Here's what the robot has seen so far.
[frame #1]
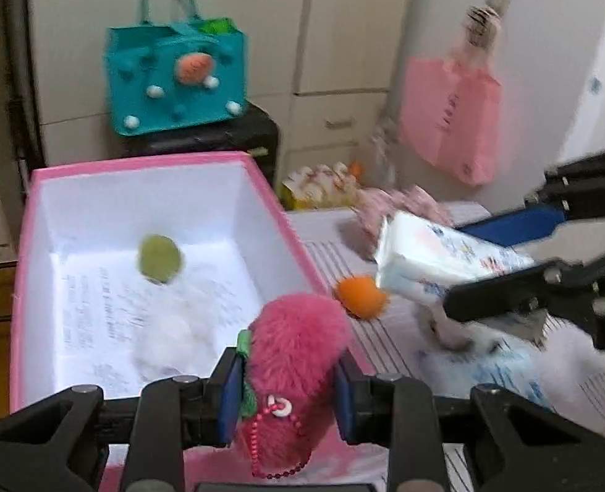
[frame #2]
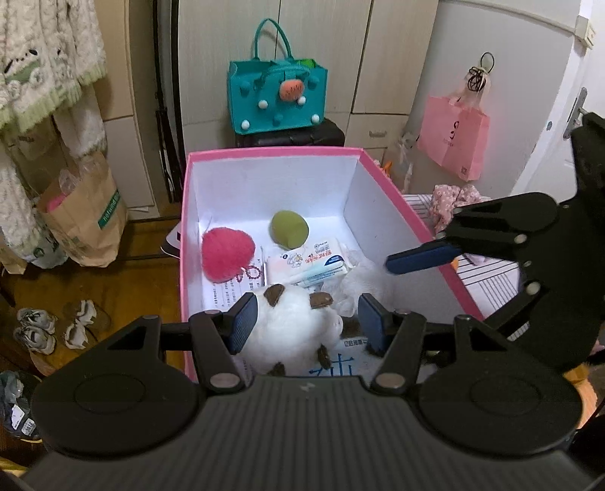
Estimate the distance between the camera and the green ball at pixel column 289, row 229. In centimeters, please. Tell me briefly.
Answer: Somewhere near 32.6cm.
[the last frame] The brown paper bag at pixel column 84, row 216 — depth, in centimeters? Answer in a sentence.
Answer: That's 69.6cm.
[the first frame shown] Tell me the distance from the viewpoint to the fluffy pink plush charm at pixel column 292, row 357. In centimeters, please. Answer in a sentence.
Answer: It's 13.8cm away.
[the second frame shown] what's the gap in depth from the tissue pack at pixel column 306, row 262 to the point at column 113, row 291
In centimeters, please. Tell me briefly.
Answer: by 64.4cm
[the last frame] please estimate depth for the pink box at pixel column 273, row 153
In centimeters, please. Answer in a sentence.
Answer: I'd estimate 29.9cm.
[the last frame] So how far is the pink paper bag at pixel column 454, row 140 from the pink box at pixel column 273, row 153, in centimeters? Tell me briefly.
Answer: About 91.5cm, straight-line.
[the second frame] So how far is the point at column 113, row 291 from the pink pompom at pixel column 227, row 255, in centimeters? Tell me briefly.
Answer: Estimated: 96.5cm.
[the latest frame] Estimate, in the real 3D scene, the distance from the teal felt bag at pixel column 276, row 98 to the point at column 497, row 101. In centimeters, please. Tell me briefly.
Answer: Around 77.9cm, point to point.
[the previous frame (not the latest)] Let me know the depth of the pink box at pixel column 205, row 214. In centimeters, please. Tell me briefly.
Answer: Approximately 46.0cm.
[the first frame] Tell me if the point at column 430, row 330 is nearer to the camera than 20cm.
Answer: no
